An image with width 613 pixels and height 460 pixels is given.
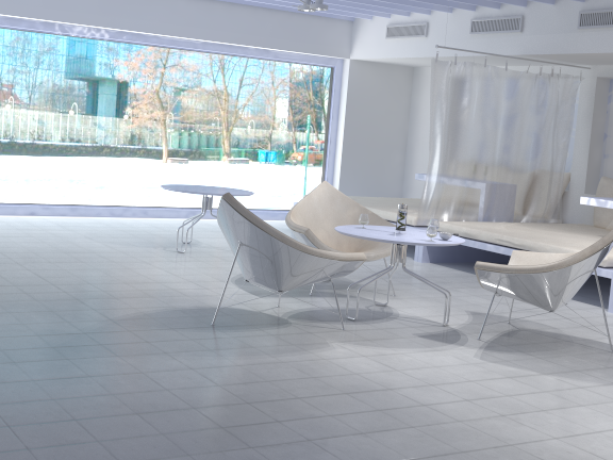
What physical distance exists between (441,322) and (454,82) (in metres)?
3.33

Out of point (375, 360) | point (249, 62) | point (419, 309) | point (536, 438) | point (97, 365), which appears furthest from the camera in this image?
point (249, 62)

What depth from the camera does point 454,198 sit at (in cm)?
886

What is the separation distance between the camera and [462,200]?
8924 mm

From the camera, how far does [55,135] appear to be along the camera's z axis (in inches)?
447

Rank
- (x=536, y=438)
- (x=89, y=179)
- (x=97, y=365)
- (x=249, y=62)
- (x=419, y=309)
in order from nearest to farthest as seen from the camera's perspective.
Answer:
(x=536, y=438) → (x=97, y=365) → (x=419, y=309) → (x=89, y=179) → (x=249, y=62)

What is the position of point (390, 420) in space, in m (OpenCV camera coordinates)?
(0.34, 0.78, 3.92)

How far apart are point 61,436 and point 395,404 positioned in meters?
1.48

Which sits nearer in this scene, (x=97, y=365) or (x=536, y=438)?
(x=536, y=438)

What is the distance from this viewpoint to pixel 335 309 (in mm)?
6152

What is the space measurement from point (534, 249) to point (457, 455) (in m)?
4.23

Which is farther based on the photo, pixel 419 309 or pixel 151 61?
pixel 151 61

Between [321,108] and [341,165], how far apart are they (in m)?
2.09

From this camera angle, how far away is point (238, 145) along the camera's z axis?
1276cm

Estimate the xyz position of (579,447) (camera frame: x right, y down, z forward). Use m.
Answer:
(1.07, 0.86, 3.79)

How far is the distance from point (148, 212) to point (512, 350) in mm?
5847

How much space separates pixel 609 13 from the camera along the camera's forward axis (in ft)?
26.9

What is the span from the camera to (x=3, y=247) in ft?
24.5

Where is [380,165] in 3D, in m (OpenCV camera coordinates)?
(0.93, -0.81, 11.87)

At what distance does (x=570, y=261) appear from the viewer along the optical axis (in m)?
5.33

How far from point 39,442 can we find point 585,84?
7741mm

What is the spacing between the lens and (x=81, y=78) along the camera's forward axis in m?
11.4

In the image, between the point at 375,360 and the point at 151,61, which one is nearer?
the point at 375,360
